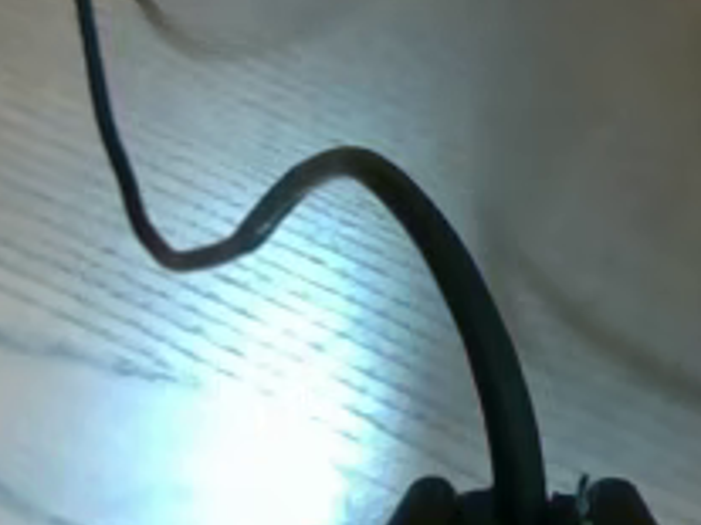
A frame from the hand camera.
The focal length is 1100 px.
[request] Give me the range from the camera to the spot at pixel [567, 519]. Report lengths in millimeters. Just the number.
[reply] 90
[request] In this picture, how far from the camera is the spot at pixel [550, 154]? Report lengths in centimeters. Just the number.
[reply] 33.1
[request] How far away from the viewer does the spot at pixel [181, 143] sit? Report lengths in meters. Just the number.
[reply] 0.343
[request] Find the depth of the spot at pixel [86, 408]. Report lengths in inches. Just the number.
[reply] 14.8
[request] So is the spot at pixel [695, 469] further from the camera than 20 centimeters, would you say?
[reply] Yes.
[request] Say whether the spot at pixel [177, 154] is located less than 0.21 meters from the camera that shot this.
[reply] No.
